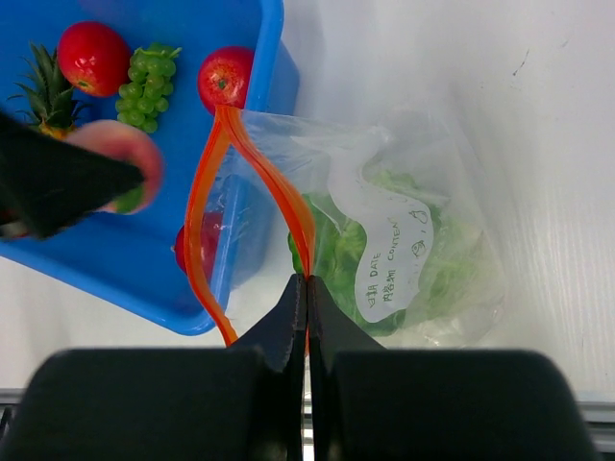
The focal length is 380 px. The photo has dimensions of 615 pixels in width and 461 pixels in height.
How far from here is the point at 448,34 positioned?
14.06 inches

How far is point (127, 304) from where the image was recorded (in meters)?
0.355

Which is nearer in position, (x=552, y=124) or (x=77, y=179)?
(x=77, y=179)

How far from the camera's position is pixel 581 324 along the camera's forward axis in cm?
32.9

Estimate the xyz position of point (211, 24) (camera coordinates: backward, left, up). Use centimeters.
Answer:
(-38.3, 10.2, 21.6)

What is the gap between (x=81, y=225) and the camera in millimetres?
498

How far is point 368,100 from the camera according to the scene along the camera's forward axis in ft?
1.270

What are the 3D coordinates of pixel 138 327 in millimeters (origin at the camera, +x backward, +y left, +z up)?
(-514, 237, -127)

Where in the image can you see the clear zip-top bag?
[423, 258]

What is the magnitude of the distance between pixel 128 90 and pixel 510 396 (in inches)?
20.17

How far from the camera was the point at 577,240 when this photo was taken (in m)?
0.327

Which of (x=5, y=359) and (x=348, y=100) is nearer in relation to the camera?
(x=348, y=100)

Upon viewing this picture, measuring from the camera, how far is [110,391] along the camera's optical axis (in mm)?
32

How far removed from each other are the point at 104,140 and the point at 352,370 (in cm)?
29.5

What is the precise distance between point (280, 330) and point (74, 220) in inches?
8.36

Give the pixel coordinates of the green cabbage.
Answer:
(337, 252)

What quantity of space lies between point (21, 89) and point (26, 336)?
0.387m

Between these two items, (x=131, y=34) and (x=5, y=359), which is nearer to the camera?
(x=131, y=34)

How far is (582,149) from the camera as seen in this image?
323 mm
